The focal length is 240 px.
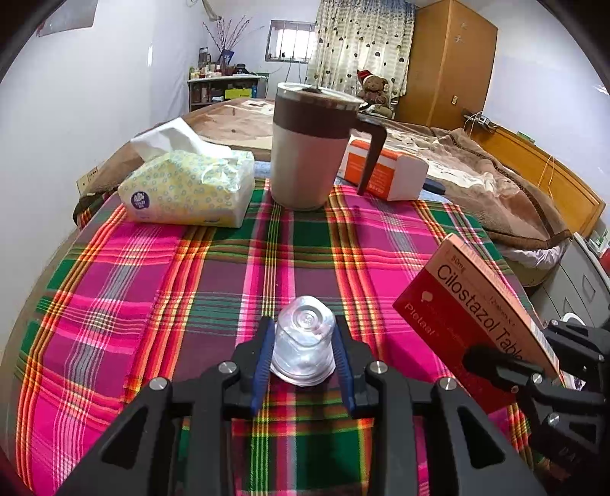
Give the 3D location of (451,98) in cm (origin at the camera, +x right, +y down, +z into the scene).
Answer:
(124.4, -136.3, 127.7)

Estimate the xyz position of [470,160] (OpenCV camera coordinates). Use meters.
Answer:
(0.952, -0.578, 0.976)

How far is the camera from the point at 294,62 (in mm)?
1749

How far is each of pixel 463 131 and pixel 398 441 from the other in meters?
1.911

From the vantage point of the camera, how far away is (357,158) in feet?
0.992

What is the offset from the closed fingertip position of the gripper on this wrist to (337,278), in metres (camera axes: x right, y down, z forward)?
(0.031, -0.022, 0.064)

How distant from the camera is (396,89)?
5.898 ft

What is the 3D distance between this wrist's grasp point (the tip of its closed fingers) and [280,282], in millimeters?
57

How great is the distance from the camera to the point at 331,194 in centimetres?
29.6

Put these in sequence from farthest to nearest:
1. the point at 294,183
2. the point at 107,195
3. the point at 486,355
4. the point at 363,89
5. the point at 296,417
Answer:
1. the point at 363,89
2. the point at 107,195
3. the point at 294,183
4. the point at 296,417
5. the point at 486,355

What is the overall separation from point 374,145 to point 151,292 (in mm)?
250

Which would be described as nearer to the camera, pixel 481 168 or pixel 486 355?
pixel 486 355

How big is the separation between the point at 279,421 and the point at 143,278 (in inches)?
5.85

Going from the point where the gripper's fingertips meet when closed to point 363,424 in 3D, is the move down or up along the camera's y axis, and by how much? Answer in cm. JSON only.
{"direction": "down", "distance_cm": 5.9}

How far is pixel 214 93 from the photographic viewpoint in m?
1.688

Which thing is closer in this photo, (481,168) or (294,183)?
(294,183)

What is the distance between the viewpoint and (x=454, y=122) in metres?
1.417

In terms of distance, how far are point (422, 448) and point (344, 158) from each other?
0.353 metres

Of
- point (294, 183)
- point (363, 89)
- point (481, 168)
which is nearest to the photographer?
point (294, 183)

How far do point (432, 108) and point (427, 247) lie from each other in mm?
1925

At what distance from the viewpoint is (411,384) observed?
0.069 meters

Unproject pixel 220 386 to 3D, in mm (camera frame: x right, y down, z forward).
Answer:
(-26, 40, 66)

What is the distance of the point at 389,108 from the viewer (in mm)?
1942

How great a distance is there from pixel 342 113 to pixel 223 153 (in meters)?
0.126

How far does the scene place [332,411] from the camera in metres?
0.116

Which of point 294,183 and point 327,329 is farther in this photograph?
point 294,183

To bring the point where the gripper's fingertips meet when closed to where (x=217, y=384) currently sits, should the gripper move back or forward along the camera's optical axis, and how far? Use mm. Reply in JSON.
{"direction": "back", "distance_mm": 64}
